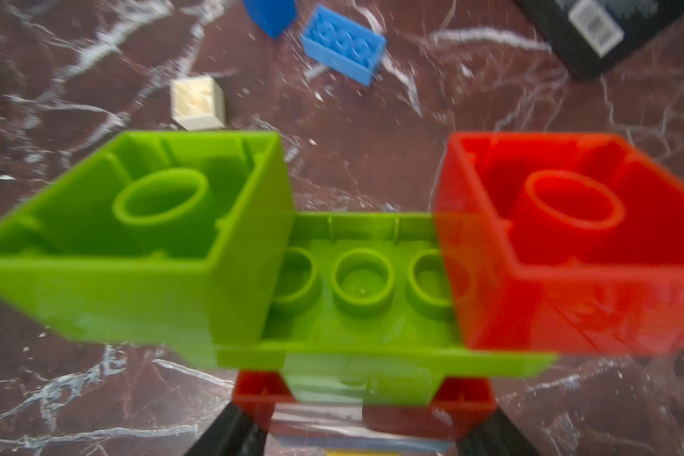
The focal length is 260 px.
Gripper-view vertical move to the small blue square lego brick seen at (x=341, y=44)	up
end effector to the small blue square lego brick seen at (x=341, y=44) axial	20.4 centimeters
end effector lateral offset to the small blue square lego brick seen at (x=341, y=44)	left: 1.8 centimeters
